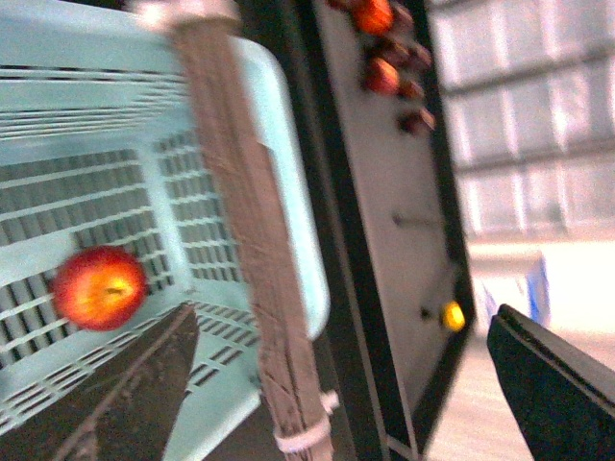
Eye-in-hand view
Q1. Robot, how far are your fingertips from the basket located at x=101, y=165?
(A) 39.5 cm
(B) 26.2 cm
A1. A

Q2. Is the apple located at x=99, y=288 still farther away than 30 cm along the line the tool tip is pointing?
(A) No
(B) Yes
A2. A

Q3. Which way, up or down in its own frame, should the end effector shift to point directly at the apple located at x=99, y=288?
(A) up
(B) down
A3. B

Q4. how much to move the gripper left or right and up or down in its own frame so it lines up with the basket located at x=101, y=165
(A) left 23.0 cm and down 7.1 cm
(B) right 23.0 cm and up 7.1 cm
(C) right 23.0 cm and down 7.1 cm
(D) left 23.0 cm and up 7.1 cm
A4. A

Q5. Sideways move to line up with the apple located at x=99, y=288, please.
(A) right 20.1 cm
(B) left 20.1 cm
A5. B

